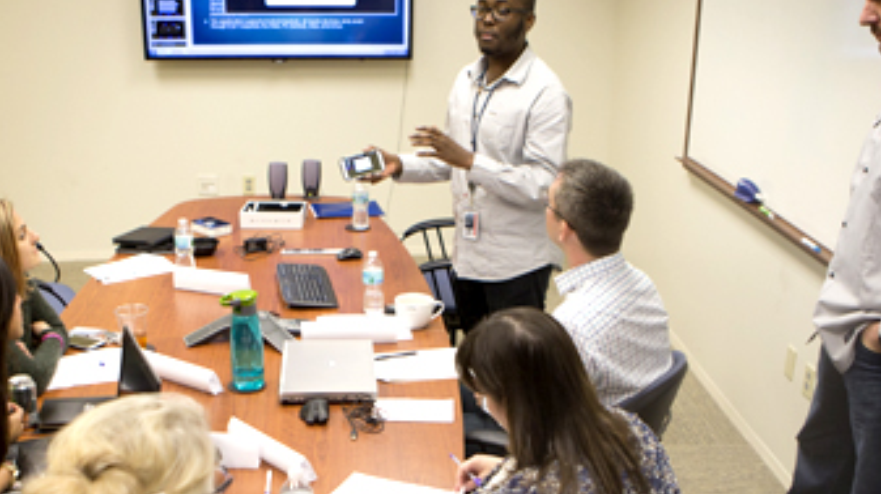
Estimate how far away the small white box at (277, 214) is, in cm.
400.8
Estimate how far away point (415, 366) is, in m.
2.66
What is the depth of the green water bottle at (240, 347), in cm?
246.9
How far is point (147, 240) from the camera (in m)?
3.87
